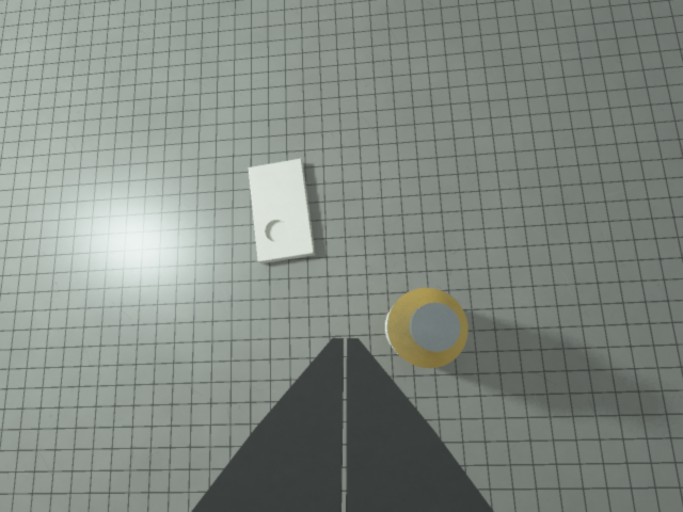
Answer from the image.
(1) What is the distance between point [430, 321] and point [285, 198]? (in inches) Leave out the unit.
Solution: 8
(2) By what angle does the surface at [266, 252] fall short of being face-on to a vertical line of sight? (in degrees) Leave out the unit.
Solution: 0
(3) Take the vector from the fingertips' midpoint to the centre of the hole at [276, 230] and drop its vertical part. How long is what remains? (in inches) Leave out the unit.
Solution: 5
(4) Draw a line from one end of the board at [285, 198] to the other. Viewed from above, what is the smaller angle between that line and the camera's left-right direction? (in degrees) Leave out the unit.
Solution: 82
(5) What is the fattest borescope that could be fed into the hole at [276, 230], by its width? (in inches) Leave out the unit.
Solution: 1
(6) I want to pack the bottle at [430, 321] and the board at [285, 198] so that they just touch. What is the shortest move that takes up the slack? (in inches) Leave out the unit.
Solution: 4
